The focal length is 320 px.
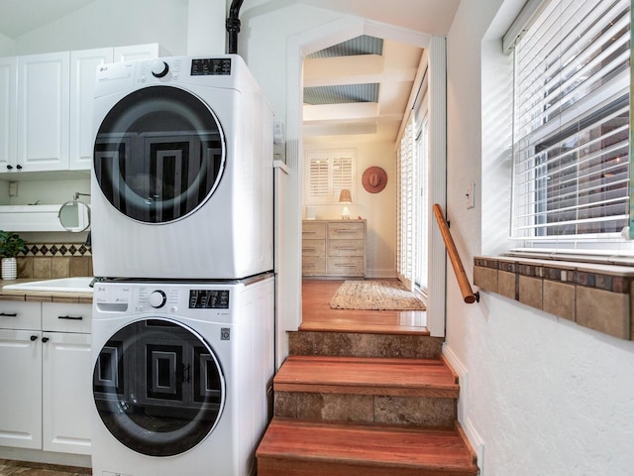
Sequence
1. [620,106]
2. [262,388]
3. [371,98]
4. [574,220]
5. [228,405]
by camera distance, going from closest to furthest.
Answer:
[620,106], [574,220], [228,405], [262,388], [371,98]

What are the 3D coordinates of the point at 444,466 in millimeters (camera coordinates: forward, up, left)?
(1423, -1011, -564)

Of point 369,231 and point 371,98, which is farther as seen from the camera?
point 369,231

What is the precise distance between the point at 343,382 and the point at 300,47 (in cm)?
211

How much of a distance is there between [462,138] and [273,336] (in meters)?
1.53

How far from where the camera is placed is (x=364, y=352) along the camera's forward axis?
2131 mm

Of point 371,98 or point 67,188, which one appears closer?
point 67,188

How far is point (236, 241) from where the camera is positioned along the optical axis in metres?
1.35

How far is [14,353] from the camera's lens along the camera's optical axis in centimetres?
179

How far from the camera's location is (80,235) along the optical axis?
2432 mm

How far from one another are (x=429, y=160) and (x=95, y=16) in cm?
276

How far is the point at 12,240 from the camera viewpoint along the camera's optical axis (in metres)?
2.38

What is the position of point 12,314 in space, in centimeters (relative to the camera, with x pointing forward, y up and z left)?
(179, -43, 170)

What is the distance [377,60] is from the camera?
3492mm

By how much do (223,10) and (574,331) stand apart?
2.49 meters

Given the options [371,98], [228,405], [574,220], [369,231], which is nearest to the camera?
[574,220]

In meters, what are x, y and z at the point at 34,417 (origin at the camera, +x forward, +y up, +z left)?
(1.77, -0.99, 1.56)

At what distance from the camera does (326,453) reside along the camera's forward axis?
1.51m

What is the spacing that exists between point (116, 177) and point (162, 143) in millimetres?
261

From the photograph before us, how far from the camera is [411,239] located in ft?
13.4

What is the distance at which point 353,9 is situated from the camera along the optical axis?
2057mm

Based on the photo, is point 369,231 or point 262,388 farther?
point 369,231

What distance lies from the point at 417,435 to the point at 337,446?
43cm
